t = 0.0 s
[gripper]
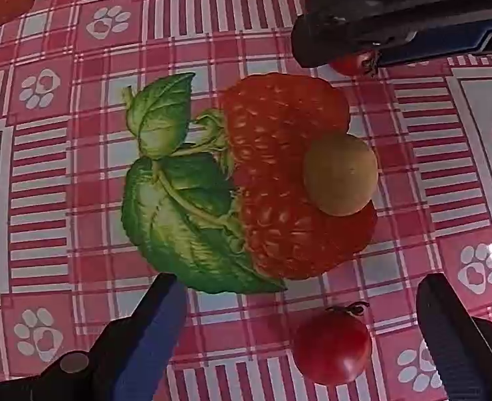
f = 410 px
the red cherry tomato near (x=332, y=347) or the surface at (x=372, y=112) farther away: surface at (x=372, y=112)
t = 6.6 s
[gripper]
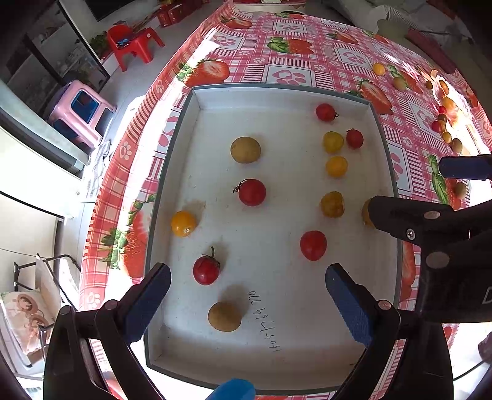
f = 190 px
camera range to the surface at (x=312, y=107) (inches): 7
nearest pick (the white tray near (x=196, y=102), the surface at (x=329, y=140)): surface at (x=329, y=140)
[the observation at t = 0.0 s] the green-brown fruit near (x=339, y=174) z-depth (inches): 5
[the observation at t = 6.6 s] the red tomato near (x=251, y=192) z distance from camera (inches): 6
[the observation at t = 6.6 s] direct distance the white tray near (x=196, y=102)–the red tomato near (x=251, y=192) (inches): 5
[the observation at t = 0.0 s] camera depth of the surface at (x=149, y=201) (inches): 5
